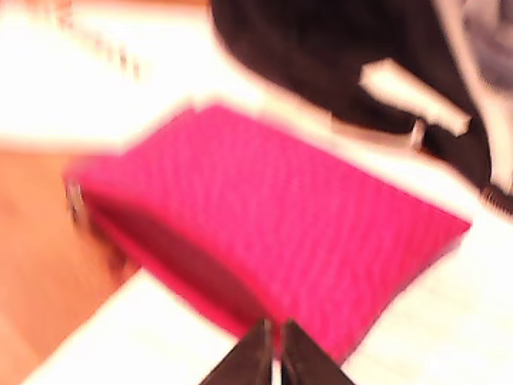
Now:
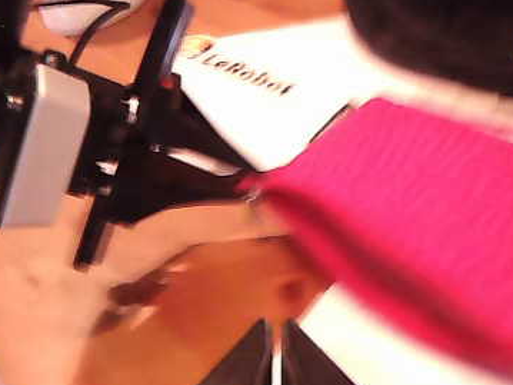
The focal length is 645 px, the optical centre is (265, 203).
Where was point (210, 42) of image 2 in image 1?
[68, 5]
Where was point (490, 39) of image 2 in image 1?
[334, 62]
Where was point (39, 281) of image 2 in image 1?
out of view
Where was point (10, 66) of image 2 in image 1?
moved
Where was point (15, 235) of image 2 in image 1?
out of view
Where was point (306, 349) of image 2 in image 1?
on the gripper
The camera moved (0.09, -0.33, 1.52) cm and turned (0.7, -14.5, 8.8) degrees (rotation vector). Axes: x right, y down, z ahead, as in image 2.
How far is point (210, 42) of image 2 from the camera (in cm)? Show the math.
In image 1: (68, 5)
Lens distortion: small
Corrected for the turn = (68, 5) rotated by (-0.7, 14.5, -8.8) degrees = (211, 41)
Parallax in x = 211 - 210 = 1 px, too small to triangulate
Depth ≈ 61.3 cm
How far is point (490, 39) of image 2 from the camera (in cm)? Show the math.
In image 1: (334, 62)
Lens distortion: small
Corrected for the turn = (334, 62) rotated by (-0.7, 14.5, -8.8) degrees = (483, 40)
Parallax in x = 483 - 490 = -7 px, too small to triangulate
Depth ≈ 48.8 cm
